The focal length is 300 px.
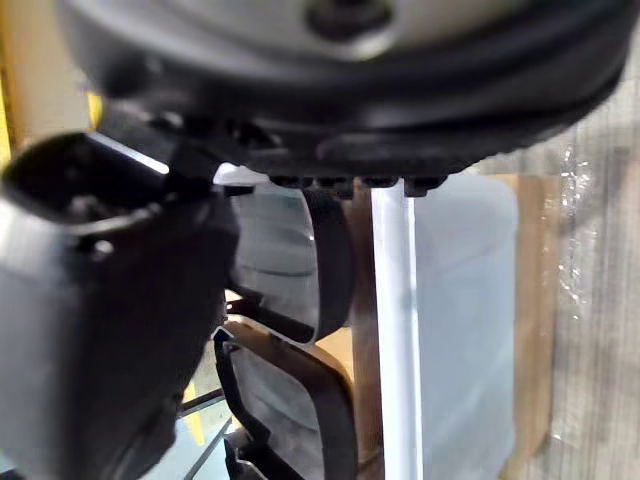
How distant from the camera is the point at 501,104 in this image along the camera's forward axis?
0.160 feet

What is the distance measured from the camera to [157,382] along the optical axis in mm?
55

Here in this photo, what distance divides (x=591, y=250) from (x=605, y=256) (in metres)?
0.023

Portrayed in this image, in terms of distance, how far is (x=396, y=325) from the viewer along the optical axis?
0.245 m

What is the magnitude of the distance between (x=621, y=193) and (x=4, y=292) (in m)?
0.729

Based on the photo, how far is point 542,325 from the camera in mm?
643

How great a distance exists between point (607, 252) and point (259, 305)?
2.012 ft

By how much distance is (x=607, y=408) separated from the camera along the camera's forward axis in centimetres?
57.3

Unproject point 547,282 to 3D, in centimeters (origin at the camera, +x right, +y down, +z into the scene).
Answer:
(45.1, 6.8, 62.2)

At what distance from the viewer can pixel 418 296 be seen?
0.259 metres

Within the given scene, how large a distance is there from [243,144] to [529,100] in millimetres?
49

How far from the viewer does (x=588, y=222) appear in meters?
0.555

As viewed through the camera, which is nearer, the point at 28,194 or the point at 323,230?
the point at 28,194

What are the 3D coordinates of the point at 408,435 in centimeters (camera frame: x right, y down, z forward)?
(7.4, 16.9, 27.7)

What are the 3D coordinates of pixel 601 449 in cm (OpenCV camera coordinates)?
(54.1, 39.3, 58.6)

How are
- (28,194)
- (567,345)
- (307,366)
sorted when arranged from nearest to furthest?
(28,194), (307,366), (567,345)

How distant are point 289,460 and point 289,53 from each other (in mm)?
411

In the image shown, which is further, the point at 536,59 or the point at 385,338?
the point at 385,338

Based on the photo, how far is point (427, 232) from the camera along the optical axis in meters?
0.264

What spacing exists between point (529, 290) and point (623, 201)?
22.1 cm

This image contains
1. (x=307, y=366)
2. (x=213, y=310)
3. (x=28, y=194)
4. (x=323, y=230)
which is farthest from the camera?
(x=307, y=366)

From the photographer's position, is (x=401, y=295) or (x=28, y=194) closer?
(x=28, y=194)

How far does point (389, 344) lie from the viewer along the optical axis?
9.77 inches
